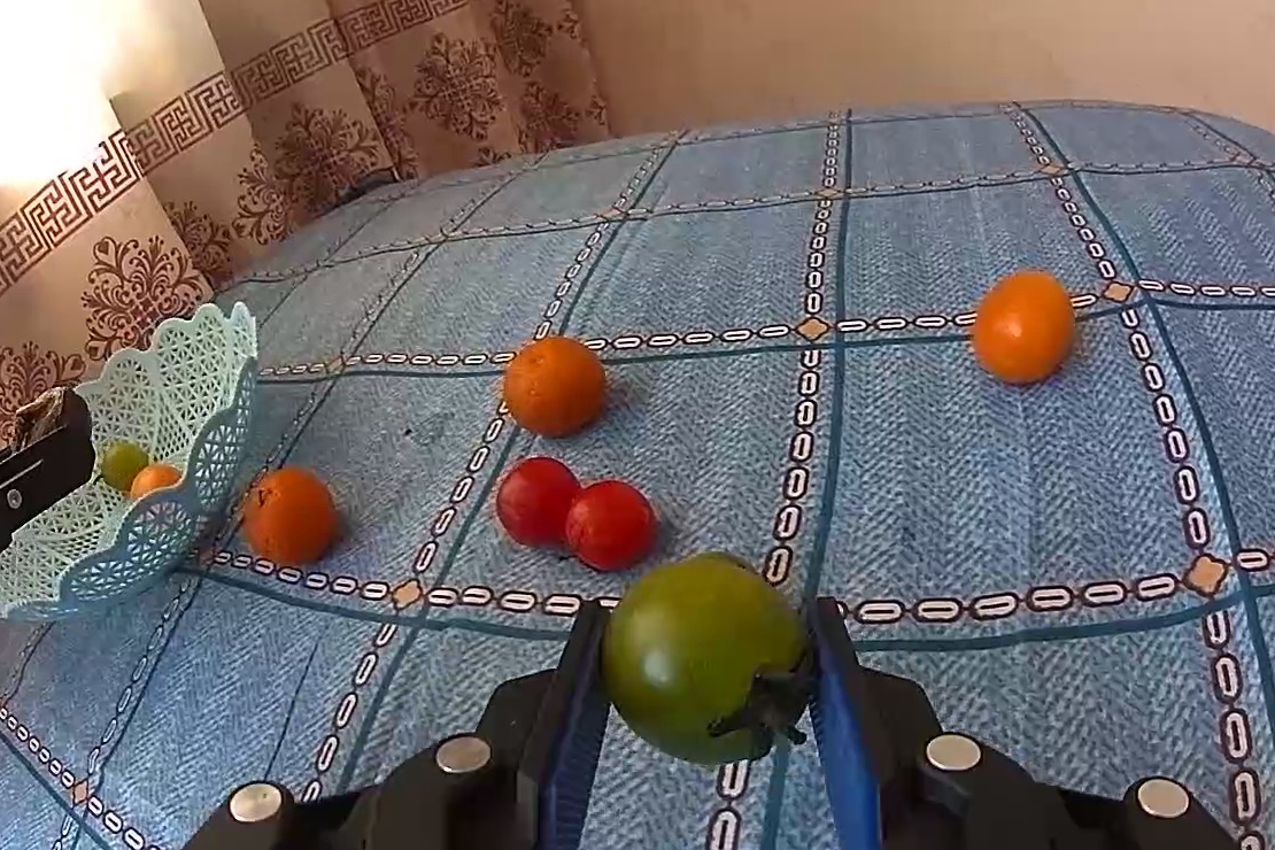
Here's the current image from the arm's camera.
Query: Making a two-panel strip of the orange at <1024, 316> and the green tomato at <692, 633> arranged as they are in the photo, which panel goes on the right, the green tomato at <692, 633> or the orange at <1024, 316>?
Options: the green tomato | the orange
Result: the orange
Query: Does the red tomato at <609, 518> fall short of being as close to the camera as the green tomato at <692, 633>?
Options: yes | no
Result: yes
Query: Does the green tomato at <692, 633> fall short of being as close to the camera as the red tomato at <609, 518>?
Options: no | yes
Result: no
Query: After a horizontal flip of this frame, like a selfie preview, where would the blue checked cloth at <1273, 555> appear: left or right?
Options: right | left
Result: left
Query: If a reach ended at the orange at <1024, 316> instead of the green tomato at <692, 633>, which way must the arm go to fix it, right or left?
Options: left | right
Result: left
